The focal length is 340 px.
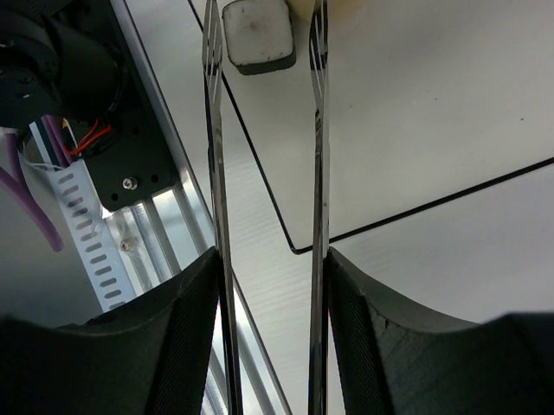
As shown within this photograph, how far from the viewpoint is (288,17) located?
205 mm

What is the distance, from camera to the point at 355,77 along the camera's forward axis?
0.727 feet

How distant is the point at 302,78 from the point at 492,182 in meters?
0.14

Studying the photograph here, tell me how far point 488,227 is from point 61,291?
1.164ft

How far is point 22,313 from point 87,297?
0.08m

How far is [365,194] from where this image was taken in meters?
0.23

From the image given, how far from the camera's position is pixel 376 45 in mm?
216

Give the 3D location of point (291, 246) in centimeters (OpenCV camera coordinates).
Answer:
(1.1, 2.8, 24.4)

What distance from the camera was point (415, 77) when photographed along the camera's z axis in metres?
0.21

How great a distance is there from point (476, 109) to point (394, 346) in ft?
0.65

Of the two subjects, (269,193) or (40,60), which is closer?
(40,60)

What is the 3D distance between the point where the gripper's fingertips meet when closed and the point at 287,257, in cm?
10.8

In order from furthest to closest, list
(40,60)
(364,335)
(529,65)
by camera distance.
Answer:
(529,65) → (40,60) → (364,335)

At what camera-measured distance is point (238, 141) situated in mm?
253

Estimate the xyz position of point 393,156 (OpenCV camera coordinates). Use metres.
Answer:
(0.077, -0.034, 0.221)

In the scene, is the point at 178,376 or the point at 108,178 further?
the point at 108,178

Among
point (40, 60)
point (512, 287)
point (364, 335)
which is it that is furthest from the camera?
point (512, 287)

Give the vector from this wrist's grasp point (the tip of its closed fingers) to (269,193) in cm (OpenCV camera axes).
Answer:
(-0.2, -3.1, 8.7)

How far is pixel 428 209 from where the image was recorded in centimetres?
22.9

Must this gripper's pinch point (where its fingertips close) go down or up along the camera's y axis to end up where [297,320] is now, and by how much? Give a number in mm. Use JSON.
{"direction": "down", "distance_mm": 65}

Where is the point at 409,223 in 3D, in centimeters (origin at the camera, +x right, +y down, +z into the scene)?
(9.2, 1.0, 23.2)

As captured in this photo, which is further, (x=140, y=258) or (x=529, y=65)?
(x=140, y=258)

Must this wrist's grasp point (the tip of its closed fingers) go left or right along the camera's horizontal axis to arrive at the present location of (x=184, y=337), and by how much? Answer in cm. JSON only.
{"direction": "left", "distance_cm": 2.2}

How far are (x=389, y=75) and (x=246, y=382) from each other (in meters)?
0.25

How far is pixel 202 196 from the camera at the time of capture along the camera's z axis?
265 mm

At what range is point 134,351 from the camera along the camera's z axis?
58mm
